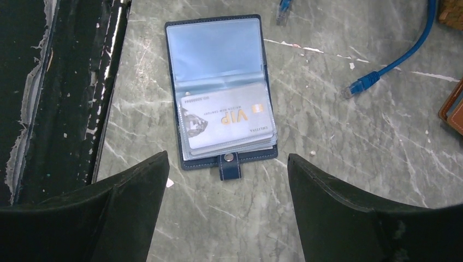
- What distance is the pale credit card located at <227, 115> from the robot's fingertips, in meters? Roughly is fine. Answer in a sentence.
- The gap between the jaw tips and the pale credit card located at <227, 115> is about 0.10 meters.
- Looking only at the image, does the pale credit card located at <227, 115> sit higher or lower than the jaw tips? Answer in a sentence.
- In the image, the pale credit card located at <227, 115> appears higher than the jaw tips.
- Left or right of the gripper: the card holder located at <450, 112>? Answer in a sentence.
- To line up with the card holder located at <450, 112>, the gripper must shift right.
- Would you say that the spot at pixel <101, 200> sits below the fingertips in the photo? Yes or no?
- Yes.
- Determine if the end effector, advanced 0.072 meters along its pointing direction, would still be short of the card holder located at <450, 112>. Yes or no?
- Yes
